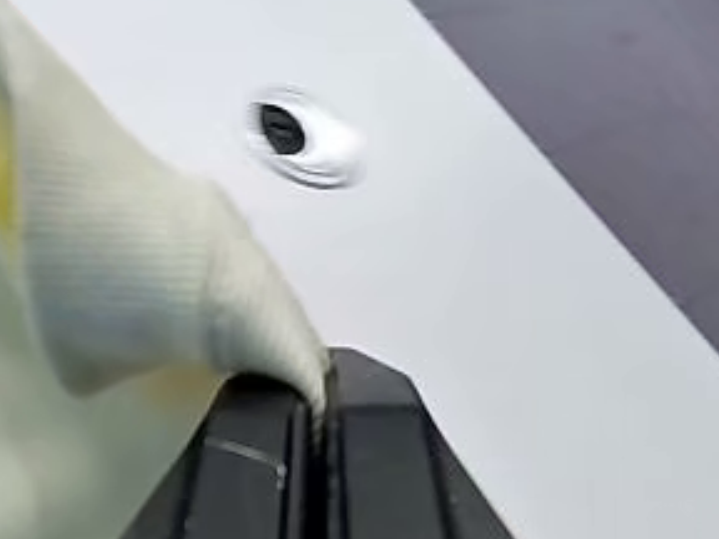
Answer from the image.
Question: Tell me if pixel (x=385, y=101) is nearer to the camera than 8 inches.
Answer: No.

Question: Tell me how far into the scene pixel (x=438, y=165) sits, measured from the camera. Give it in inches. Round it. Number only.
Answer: 14

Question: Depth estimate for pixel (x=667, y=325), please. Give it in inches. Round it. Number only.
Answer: 15

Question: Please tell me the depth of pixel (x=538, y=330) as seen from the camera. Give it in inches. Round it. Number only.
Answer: 13

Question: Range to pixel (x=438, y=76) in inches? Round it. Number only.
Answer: 16

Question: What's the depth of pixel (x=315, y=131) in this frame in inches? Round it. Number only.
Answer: 13

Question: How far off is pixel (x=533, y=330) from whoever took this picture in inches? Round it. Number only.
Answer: 13

